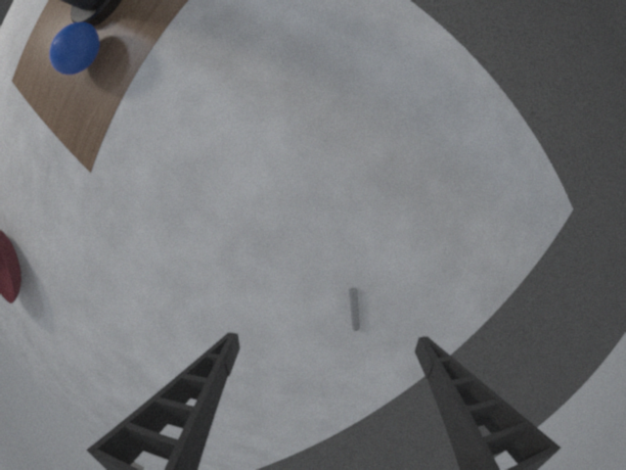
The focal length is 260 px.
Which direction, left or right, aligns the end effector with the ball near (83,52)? left
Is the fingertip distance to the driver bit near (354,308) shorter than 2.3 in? no
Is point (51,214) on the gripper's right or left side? left
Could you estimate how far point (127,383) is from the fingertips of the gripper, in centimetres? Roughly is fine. 43 cm
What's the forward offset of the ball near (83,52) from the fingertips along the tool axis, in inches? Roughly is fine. 3 in
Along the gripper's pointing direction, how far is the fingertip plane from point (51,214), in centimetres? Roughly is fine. 11 cm
